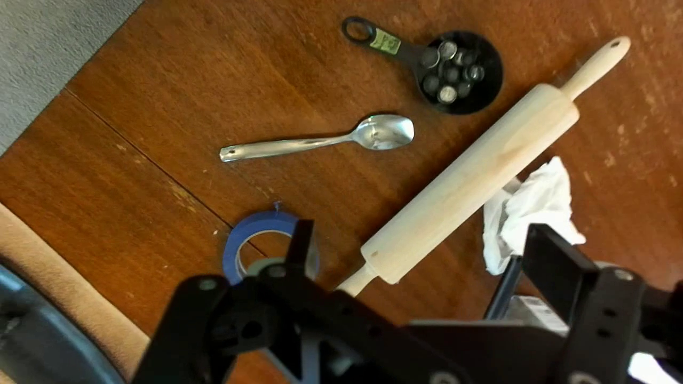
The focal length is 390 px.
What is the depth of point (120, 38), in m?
0.37
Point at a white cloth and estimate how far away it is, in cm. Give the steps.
Location: (539, 208)
Endpoints: (483, 232), (571, 199)
Size in the image = √((571 - 483)² + (232 - 199)²) = 94 px
Real size ≈ 11.1 cm
Distance = focal length × real size / size in the image = 390 × 11.1 / 94 = 46.1 cm
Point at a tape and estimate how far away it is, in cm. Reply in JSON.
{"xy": [230, 253], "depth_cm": 43.4}
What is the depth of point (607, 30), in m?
0.44
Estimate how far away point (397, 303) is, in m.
0.52
